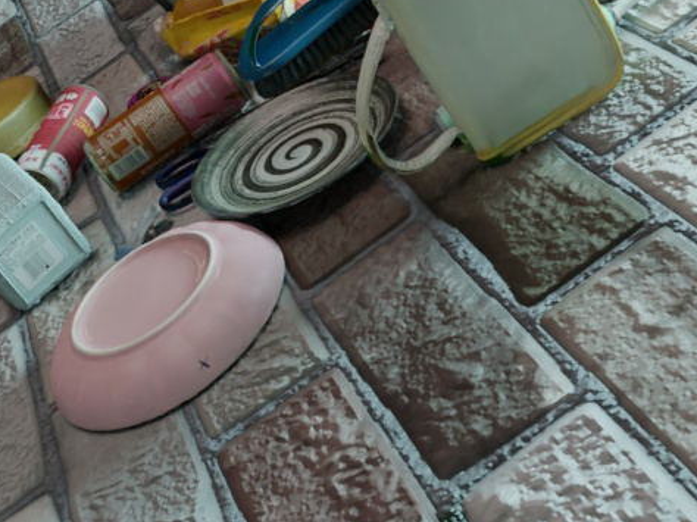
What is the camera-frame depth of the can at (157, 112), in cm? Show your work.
Edges: (97, 169), (236, 72)
Real size across the line of sight: about 14.9 cm
Size in the image = sqrt((236 - 97)^2 + (169 - 72)^2) = 169 px
Focal length: about 1350 px
Distance from the camera = focal length * real size / size in the image = 1350 * 14.9 / 169 = 119.0 cm
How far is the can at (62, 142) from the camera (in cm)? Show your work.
Edges: (97, 91), (38, 181)
Real size across the line of sight: about 10.2 cm
Size in the image = sqrt((97 - 38)^2 + (181 - 91)^2) = 108 px
Distance from the camera = focal length * real size / size in the image = 1350 * 10.2 / 108 = 127.5 cm
